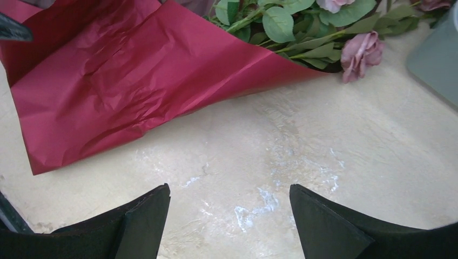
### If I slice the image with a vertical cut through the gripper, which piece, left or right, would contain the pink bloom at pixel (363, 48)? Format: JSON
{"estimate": "right"}

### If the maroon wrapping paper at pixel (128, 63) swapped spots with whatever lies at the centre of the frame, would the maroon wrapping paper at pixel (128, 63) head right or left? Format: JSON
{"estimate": "right"}

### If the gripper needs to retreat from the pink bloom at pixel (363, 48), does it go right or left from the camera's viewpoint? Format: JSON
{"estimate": "left"}

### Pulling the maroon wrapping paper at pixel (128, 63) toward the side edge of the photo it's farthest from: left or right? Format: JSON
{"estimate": "right"}

